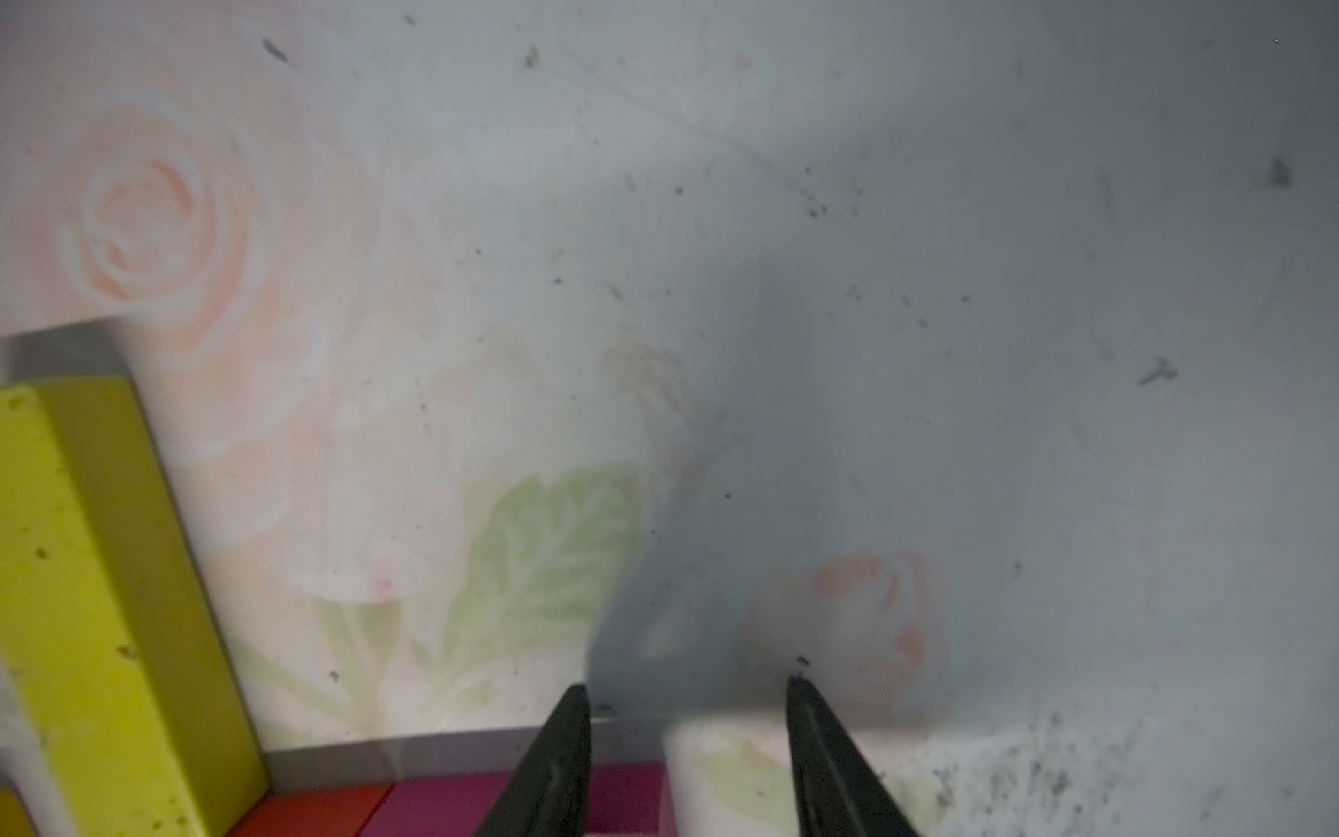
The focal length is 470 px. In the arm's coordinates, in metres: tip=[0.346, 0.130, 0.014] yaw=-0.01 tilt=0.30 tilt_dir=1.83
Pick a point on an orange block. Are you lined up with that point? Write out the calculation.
Orange block: pixel (304, 806)
Going straight down, the gripper lands at: (674, 690)
Offset right in the picture ≈ -0.080 m
Offset up in the picture ≈ -0.028 m
Picture right, in the arm's axes = (cos(yaw), sin(yaw)) = (cos(-0.01), sin(-0.01)) = (1.000, -0.010)
Picture up, in the arm's axes = (-sin(yaw), cos(yaw)) = (0.010, 1.000)
Move = offset right · picture right + offset up · picture up = -0.080 · (1.000, -0.010) + (-0.028) · (0.010, 1.000) = (-0.080, -0.027) m
Goal = tip + move = (0.346, 0.130) + (-0.080, -0.027) = (0.266, 0.103) m
Length of the move = √((-0.080)² + (-0.027)²) = 0.084 m
Lined up (within 0.02 m)? 0.084 ≥ 0.02, so no
